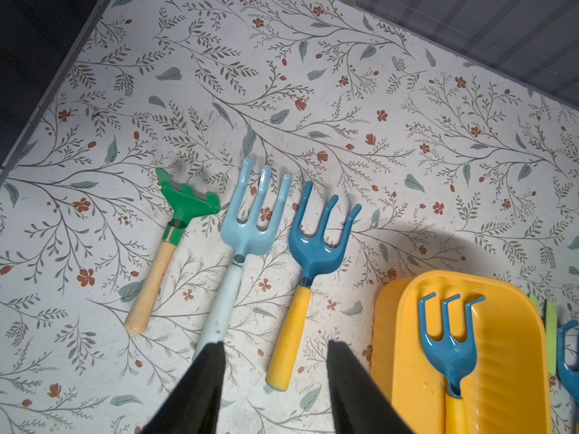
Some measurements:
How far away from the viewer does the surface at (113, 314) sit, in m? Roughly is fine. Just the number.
0.25
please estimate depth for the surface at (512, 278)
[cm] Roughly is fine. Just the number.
35
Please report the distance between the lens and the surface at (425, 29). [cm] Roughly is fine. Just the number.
41
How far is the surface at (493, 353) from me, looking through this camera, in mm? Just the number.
312
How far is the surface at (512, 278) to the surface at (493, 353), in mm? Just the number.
100
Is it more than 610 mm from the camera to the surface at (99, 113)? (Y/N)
N
